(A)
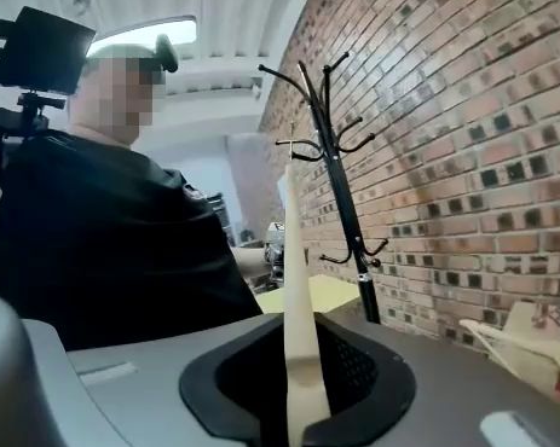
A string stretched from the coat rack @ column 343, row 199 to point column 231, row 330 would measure 18.9 in.
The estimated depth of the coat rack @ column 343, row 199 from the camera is 19.6 in.
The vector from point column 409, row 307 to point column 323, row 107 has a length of 33.8 in.
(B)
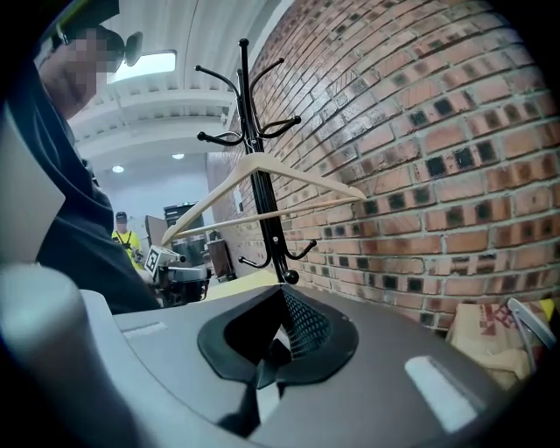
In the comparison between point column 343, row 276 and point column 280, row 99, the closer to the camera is point column 343, row 276.
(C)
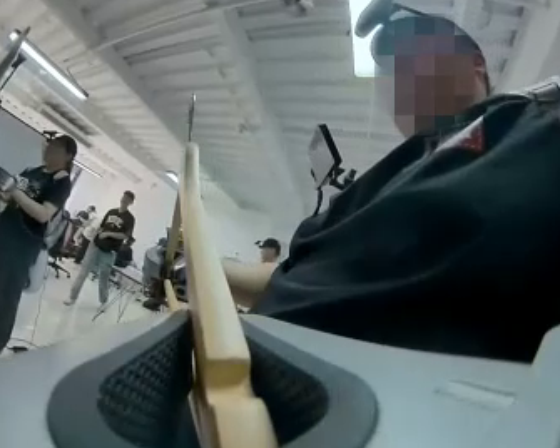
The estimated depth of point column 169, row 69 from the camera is 80.1 in.
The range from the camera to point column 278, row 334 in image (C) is 3.5 in.
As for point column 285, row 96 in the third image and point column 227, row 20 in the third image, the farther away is point column 285, row 96 in the third image.
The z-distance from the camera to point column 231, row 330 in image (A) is 3.2 in.
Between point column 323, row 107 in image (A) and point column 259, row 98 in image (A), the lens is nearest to point column 323, row 107 in image (A).
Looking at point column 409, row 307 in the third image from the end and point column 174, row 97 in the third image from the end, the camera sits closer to point column 409, row 307 in the third image from the end.
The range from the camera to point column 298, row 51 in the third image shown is 68.2 in.
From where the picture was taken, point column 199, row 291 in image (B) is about 9.9 in away.
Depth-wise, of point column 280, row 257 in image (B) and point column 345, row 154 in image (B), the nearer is point column 280, row 257 in image (B).
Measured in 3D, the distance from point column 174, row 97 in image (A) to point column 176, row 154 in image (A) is 92.1 in.
